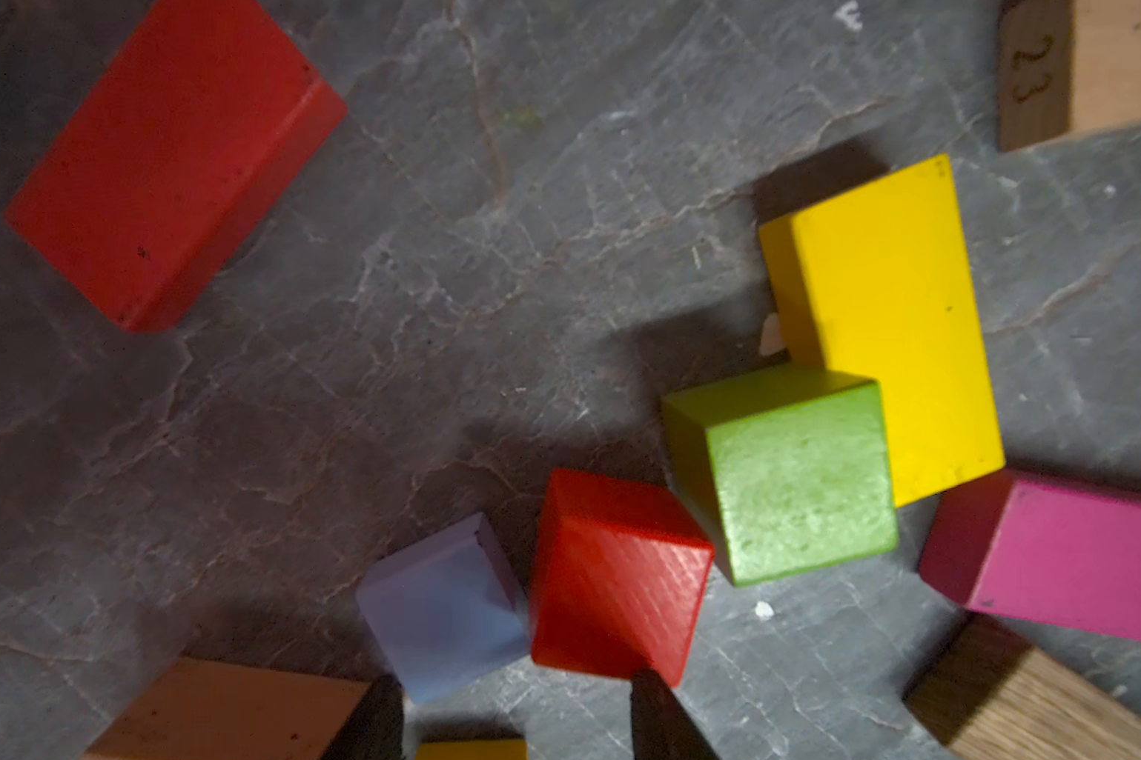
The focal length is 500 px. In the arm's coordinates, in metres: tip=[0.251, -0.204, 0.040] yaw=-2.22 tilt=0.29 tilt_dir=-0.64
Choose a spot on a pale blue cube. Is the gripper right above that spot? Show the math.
Pale blue cube: at (444, 610)
Spot straight below the gripper: (517, 647)
Offset right in the image ≈ -0.016 m
Offset up in the image ≈ 0.008 m
Image right, in the arm's axes = (cos(yaw), sin(yaw)) = (cos(-2.22), sin(-2.22)) = (-0.605, -0.797)
Image up, in the arm's axes = (-sin(yaw), cos(yaw)) = (0.797, -0.605)
Move = offset right × image right + offset up × image up = -0.016 × (-0.605, -0.797) + 0.008 × (0.797, -0.605) = (0.016, 0.008) m
Target = tip + move = (0.251, -0.204) + (0.016, 0.008) = (0.267, -0.196) m
Distance to move = √(0.016² + 0.008²) = 0.018 m
Lined up (within 0.02 m)? 0.018 < 0.02, so yes
